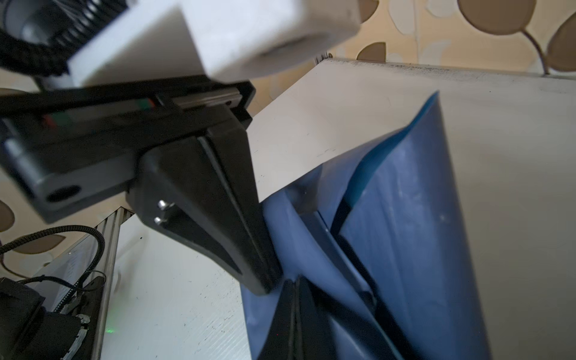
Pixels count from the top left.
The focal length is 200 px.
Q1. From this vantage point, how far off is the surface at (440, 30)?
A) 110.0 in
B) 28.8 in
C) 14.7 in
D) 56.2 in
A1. C) 14.7 in

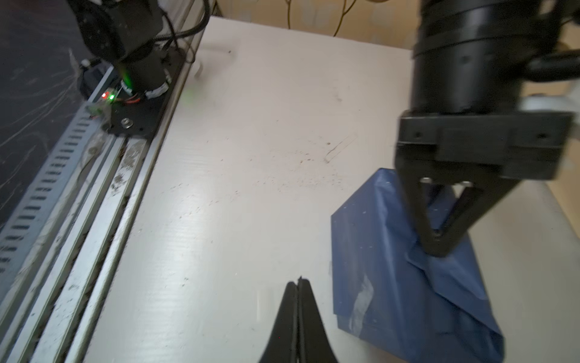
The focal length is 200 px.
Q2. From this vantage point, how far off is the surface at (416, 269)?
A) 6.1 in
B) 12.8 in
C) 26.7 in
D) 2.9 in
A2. A) 6.1 in

